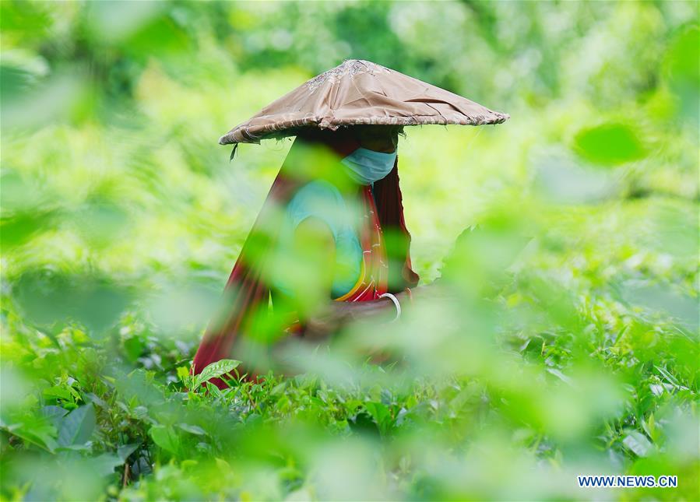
**What's the distance to the face mask near (369,165) from the camera position? Reply in plain English.**
2.75 m.

**I want to know how far the conical straw hat is from the camera. Reply in plain English.**
2.52 m or so.

**Where along the depth axis is point (533,412), counting from the camera? Reply in plain English.**
Roughly 1.65 m.

**does the camera sit more than 0.81 m from point (54,163)
(yes/no)**
Yes

**I want to know how far the conical straw hat near (361,103) is from point (187,148). Reply in plain English.**
Around 0.94 m, point to point.

**From the camera, how far is point (680,382)? Reply in plain English.**
I'd say 2.66 m.

**Can you tell if point (187,148) is more than 2.8 m away from the camera? (yes/no)**
No

**how far between the face mask near (369,165) and point (533,412)
Reply in plain English.**
1.20 m

